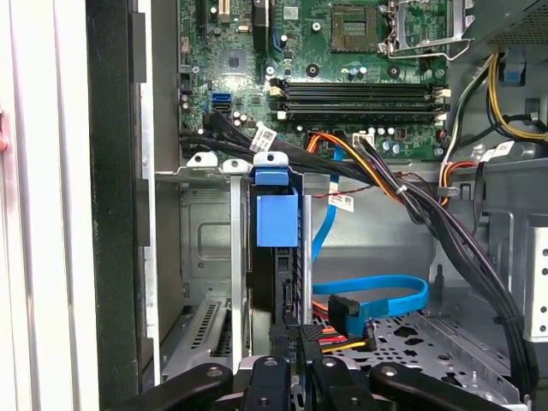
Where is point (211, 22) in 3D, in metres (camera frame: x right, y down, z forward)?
(-0.054, -0.167, 0.302)

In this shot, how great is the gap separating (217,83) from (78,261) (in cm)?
21.7

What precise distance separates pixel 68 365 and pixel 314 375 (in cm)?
32.7

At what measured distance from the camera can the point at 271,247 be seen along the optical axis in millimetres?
177

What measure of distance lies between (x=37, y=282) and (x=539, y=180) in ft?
1.391

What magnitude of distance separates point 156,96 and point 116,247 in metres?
0.121

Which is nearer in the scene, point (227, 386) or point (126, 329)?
point (227, 386)

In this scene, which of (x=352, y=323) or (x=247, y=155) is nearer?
(x=352, y=323)

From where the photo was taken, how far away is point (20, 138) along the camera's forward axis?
322mm

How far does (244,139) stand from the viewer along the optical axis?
9.69 inches

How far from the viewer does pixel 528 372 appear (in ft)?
0.646

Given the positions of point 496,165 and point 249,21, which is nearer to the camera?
point 496,165

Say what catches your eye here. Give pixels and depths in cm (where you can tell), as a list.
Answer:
- metal drive cage [205, 249]: 32.6 cm
- blue flat cable [406, 303]

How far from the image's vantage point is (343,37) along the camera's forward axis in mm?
308

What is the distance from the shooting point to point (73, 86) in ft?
1.053

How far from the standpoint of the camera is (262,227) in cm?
17.2

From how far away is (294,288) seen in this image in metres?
0.187

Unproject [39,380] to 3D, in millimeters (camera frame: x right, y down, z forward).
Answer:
(-230, 169, 332)
